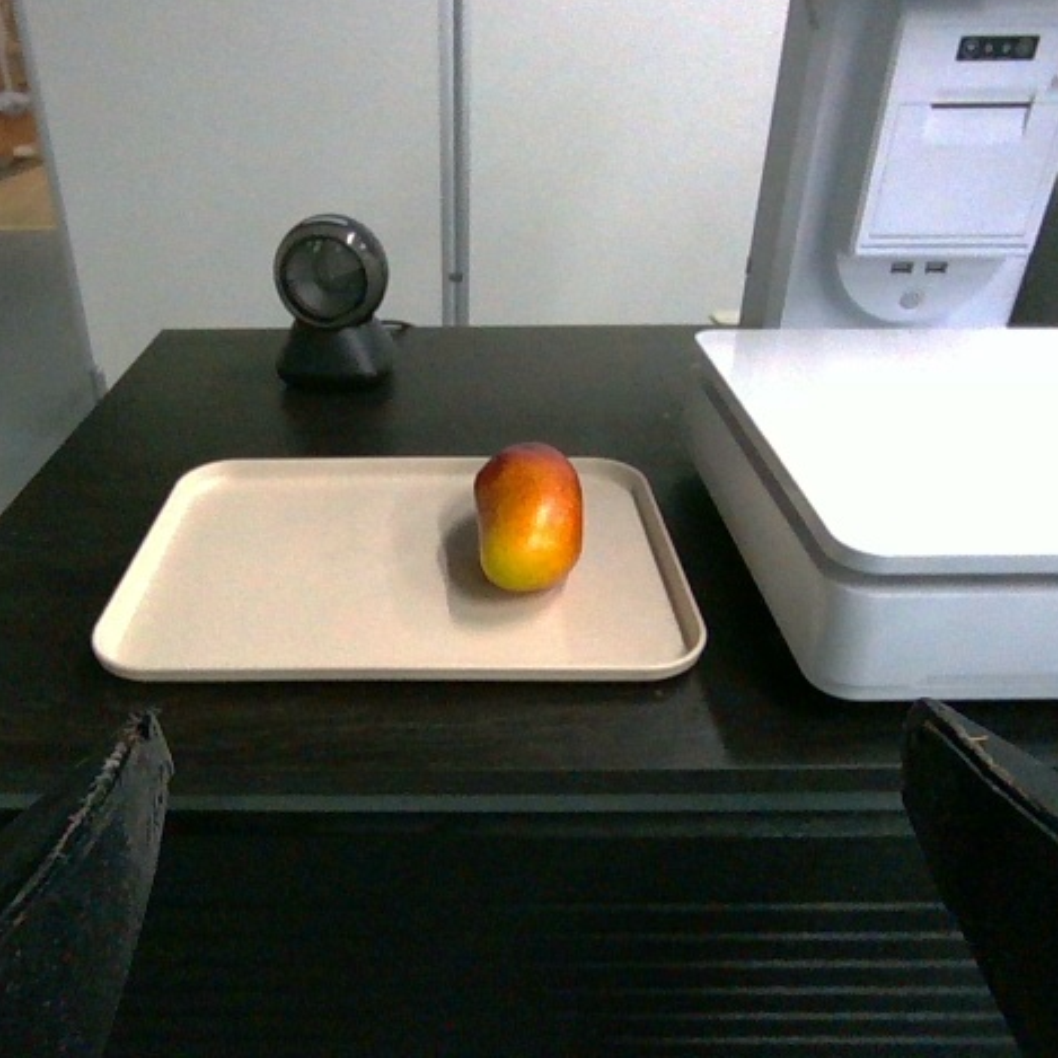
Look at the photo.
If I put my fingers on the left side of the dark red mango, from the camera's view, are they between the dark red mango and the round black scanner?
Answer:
yes
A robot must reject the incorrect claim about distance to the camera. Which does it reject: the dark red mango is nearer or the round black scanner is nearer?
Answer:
the round black scanner is nearer
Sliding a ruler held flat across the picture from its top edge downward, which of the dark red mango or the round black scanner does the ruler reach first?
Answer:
the round black scanner
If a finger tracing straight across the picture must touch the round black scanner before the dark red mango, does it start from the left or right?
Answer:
left
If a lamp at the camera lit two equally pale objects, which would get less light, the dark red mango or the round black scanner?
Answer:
the round black scanner
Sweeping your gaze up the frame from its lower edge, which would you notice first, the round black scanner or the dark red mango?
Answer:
the dark red mango
